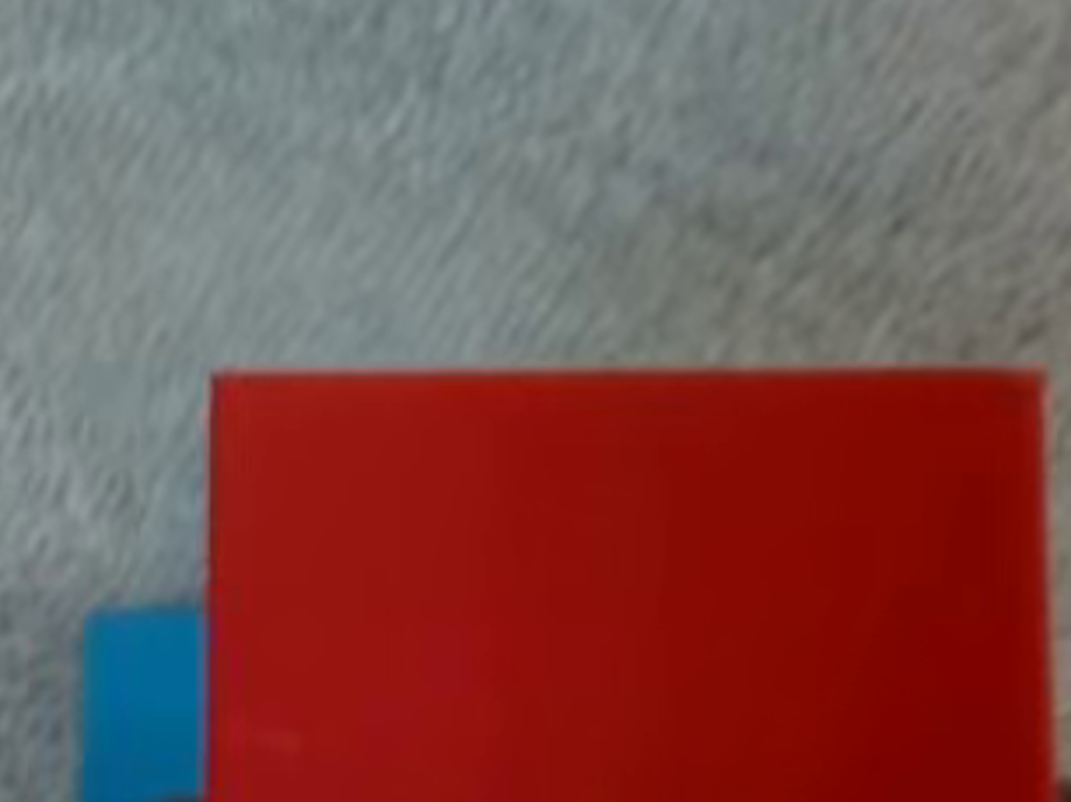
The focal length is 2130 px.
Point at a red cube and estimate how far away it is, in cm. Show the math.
Position in the image: (635, 744)
Endpoints: (211, 758), (1051, 758)
Span in the image = 1051 − 211 = 840 px
Actual span ≈ 3.8 cm
Depth = focal length × actual span ÷ span in the image = 2130 × 3.8 ÷ 840 = 9.6 cm
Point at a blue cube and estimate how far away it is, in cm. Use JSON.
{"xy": [145, 730], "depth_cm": 19.0}
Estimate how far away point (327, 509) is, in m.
0.098
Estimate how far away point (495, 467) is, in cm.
9.7
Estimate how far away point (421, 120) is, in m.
0.247
